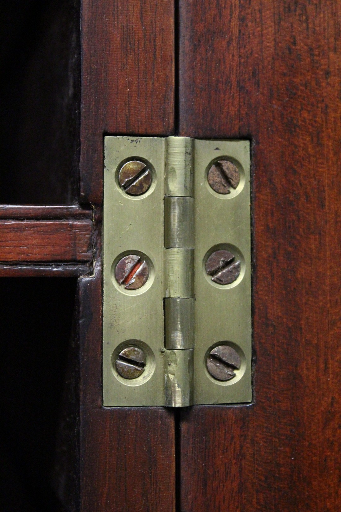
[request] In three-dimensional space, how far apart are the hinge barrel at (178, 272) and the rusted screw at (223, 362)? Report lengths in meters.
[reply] 0.025m
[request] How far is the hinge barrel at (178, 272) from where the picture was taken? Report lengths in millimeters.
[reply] 216mm
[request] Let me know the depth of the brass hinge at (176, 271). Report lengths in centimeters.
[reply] 21.6cm
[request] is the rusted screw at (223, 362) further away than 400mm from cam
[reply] No
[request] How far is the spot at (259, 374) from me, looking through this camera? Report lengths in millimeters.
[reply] 221mm
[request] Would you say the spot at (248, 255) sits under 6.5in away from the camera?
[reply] No
